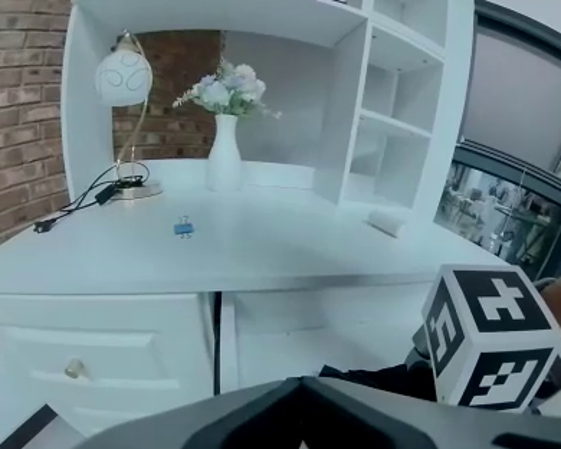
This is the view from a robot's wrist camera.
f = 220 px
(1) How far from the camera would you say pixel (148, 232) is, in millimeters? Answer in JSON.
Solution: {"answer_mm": 305}
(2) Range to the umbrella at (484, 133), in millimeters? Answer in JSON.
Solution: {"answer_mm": null}
